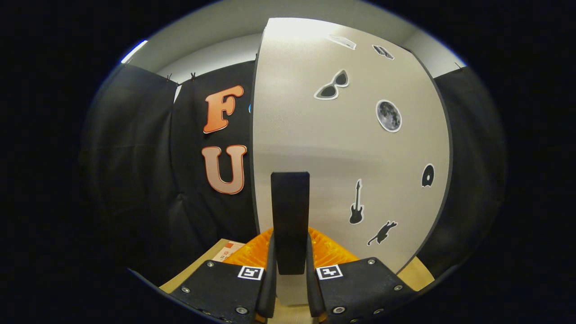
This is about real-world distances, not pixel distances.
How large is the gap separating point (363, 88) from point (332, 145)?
3.85 inches

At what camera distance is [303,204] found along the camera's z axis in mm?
122

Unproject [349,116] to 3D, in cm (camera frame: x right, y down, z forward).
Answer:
(6.6, -6.7, 15.1)

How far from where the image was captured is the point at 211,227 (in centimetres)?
80.4

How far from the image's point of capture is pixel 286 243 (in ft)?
0.398

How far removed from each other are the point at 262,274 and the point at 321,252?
0.052 meters

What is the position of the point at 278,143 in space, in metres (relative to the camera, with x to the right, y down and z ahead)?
(-0.014, -0.030, 0.153)

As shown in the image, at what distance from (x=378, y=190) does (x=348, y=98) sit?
0.443 ft

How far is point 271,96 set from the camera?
14.8 centimetres

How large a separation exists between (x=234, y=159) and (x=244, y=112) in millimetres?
300

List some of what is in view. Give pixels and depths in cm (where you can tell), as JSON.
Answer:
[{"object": "cat", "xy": [382, 232]}, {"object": "guitar", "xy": [356, 203], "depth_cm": 16.6}, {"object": "dark upright handle", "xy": [290, 216], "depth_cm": 12.2}, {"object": "moon", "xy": [389, 116]}, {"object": "shoe cabinet door", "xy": [342, 148], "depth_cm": 15.7}]

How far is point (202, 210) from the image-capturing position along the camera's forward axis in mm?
806

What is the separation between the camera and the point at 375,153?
0.157 metres

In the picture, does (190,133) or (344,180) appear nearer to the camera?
(344,180)

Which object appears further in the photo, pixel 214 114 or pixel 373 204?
pixel 214 114

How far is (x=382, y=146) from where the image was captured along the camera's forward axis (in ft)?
0.509

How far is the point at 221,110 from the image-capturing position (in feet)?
2.460
